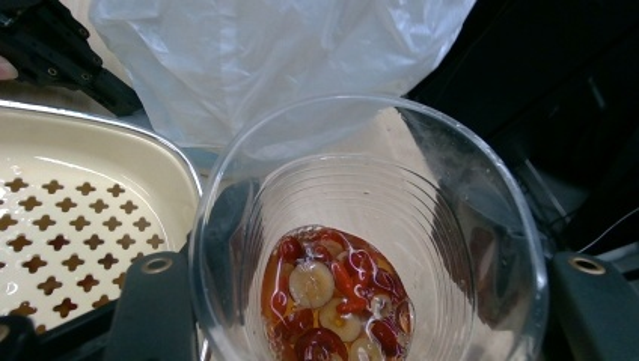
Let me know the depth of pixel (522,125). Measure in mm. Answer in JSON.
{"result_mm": 1495}
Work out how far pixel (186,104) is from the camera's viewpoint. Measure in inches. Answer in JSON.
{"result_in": 8.9}
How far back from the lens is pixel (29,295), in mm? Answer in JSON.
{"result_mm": 126}
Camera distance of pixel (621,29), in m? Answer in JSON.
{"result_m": 1.066}
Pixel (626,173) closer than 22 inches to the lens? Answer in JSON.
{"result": false}
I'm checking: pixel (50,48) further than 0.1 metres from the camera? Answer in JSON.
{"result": true}
